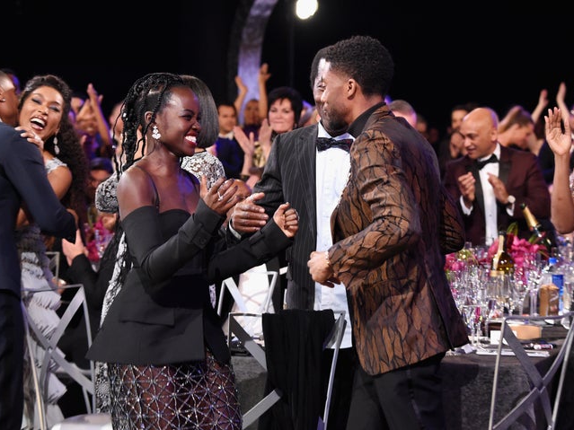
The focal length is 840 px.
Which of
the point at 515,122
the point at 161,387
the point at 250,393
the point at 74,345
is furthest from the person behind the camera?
the point at 515,122

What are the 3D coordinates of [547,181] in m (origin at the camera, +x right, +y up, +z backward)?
(2.47, 0.31, -7.93)

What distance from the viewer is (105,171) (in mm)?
6627

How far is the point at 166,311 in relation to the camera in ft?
7.82

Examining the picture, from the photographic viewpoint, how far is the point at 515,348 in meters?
3.00

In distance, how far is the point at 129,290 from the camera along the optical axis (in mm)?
2419

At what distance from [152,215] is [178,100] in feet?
1.33

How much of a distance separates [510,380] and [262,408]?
974 millimetres

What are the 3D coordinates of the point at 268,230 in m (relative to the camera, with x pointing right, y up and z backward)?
(-0.06, -0.05, -2.61)

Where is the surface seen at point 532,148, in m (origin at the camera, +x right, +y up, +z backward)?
(2.46, 0.67, -8.38)

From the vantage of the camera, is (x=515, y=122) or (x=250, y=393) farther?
(x=515, y=122)

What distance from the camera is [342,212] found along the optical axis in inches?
106

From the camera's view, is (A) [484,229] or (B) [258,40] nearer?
(A) [484,229]

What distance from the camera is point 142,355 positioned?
7.62 ft

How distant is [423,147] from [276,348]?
887mm

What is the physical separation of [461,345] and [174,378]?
3.02 feet

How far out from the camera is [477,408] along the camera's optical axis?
3.22m

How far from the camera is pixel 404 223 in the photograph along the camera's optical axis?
2405mm

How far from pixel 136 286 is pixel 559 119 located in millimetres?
2269

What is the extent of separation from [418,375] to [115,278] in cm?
124

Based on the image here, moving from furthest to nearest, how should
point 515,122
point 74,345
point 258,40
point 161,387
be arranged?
1. point 258,40
2. point 515,122
3. point 74,345
4. point 161,387

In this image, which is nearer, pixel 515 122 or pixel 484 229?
pixel 484 229

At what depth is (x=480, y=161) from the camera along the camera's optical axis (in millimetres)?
5721
